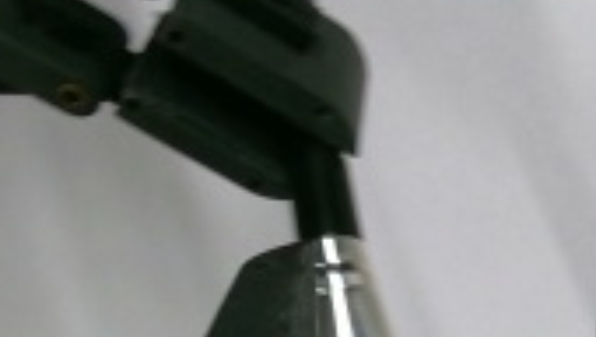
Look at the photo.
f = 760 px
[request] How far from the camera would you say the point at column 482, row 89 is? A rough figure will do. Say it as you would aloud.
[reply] Twenty-four centimetres
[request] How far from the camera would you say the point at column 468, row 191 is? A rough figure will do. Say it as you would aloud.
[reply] Twenty-three centimetres
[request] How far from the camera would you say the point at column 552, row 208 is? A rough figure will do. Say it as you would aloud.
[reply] Twenty-two centimetres
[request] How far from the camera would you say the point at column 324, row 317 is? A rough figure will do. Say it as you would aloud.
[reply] Ten centimetres
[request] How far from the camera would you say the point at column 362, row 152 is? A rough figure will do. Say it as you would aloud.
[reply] Twenty-four centimetres
